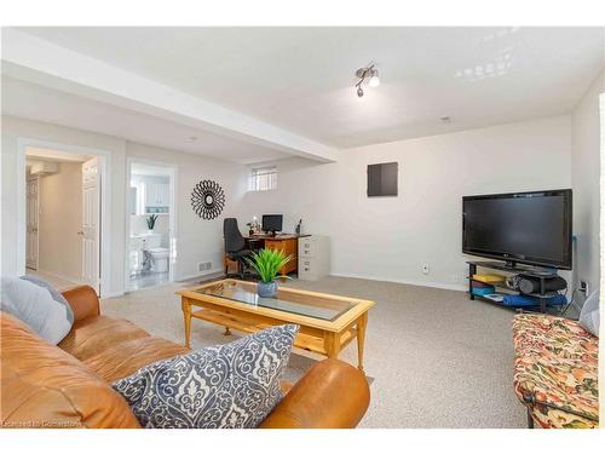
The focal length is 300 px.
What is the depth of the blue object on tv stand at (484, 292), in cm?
370.7
